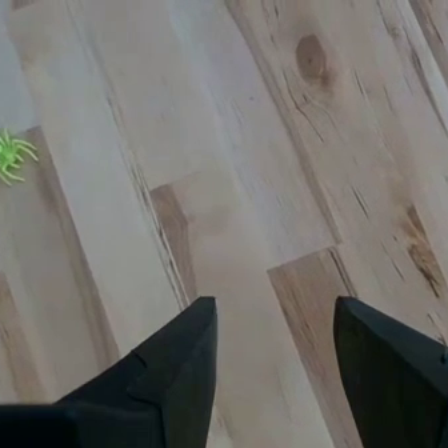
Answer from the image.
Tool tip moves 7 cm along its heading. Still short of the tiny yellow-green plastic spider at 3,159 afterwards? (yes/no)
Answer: yes
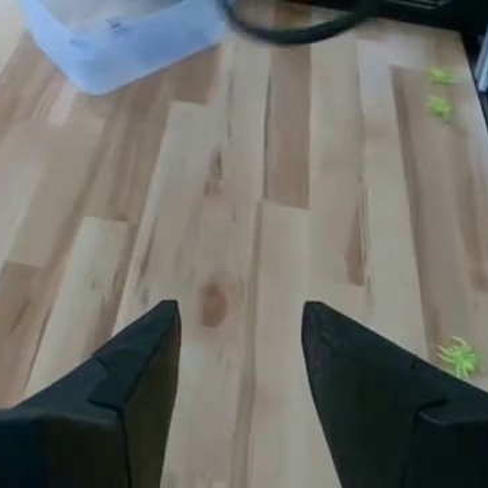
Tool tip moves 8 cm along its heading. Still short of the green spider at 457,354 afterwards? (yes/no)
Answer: yes
